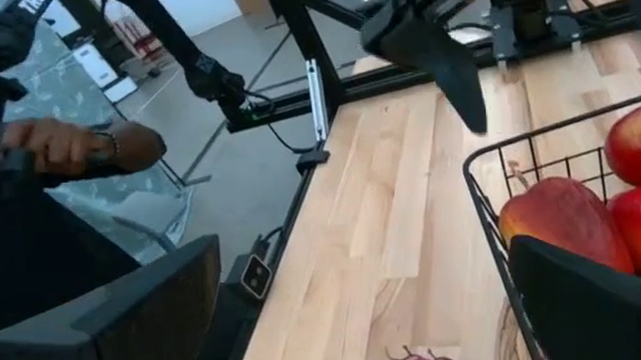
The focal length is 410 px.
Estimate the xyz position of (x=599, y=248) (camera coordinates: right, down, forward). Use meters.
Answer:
(0.174, 0.043, 0.245)

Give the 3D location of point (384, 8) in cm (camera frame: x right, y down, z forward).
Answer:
(3.8, -10.2, 23.7)

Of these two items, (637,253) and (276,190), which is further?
(276,190)

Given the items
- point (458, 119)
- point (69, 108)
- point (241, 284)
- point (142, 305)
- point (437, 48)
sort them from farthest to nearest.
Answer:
point (69, 108)
point (458, 119)
point (241, 284)
point (437, 48)
point (142, 305)

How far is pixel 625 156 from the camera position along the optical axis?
28.0 centimetres

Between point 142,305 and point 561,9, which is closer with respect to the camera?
point 142,305

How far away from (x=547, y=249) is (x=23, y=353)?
0.322ft

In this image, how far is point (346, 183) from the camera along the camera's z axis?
0.613 m

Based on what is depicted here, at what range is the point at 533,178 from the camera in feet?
1.521

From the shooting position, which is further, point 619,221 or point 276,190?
point 276,190

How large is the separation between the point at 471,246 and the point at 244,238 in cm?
168.6

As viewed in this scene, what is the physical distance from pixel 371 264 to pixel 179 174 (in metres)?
2.635

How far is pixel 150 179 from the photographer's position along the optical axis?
8.002 ft

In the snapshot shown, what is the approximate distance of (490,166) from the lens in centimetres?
50.8

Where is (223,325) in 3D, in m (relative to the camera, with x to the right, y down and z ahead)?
(-0.119, 0.179, 0.499)

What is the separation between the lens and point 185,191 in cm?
264.0

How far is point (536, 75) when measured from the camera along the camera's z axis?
0.600m

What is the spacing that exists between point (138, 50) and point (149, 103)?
127.5 centimetres

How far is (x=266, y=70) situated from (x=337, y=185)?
3.395m

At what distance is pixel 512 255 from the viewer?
106mm

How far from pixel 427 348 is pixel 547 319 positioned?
314 millimetres

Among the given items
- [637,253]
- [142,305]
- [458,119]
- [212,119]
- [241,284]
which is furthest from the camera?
[212,119]

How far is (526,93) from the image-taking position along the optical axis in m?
0.579
